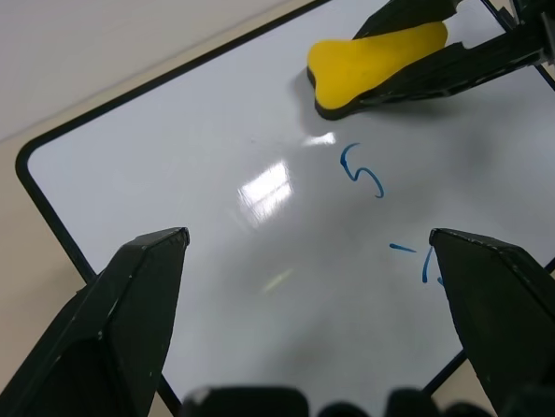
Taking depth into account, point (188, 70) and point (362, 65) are 9.0 cm apart.
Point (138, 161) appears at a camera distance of 17.5 cm.
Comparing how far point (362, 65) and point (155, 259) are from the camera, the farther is point (362, 65).
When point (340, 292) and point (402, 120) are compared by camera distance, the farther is point (402, 120).
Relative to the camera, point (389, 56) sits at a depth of 17.3 cm.
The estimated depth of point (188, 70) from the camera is 19.5 cm.
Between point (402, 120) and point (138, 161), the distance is 14.3 cm.
